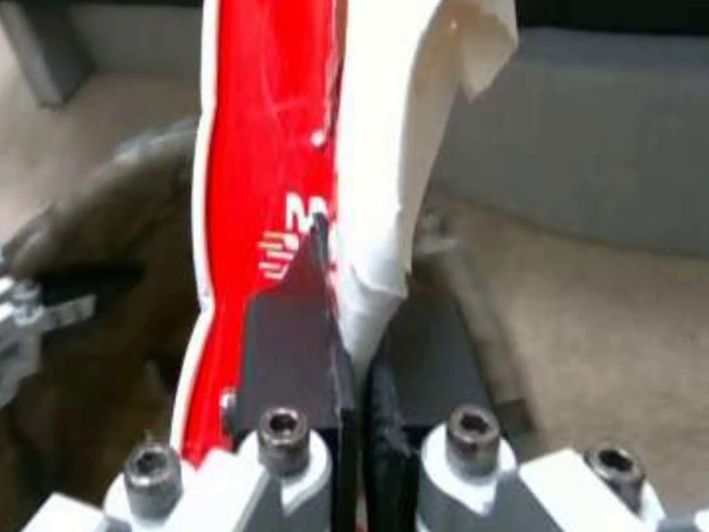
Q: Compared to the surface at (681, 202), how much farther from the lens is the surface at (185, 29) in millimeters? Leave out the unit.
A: 378
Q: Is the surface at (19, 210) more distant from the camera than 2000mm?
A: Nope
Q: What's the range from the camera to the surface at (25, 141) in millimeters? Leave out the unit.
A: 1144
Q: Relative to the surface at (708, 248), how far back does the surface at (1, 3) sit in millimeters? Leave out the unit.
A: 375
